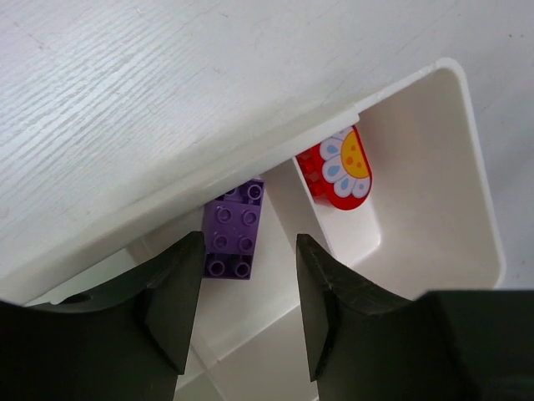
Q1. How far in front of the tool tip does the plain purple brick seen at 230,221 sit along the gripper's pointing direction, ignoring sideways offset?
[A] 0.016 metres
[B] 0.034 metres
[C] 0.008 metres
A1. B

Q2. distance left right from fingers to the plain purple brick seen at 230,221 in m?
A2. Left by 0.013 metres

